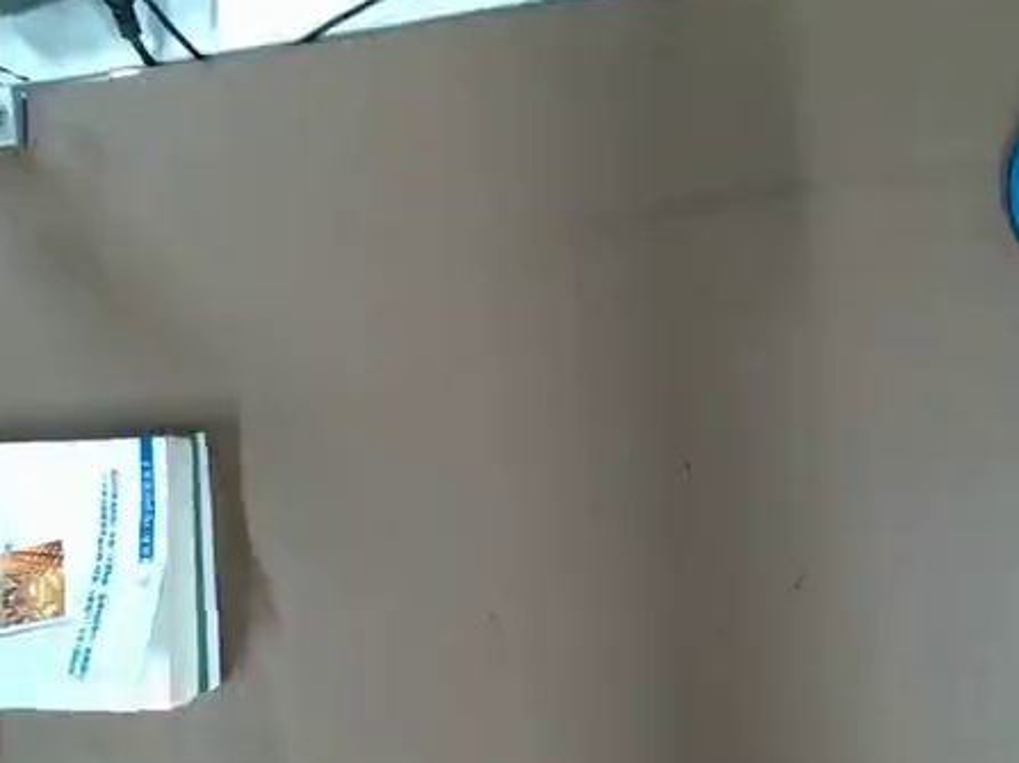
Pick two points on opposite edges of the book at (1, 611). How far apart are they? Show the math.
Real size: about 16.4 cm
Opposite edges: (1, 445), (1, 707)
Size in pixels = 707 - 445 = 262 px
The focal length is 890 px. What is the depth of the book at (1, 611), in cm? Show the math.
Depth = focal length * real size / size in pixels = 890 * 16.4 / 262 = 55.7 cm
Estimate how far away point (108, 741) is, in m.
0.600
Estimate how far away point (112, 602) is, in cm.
54.0
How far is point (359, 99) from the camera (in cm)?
57.4
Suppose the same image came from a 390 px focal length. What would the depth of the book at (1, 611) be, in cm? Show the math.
Depth = focal length * real size / size in pixels = 390 * 16.4 / 262 = 24.4 cm
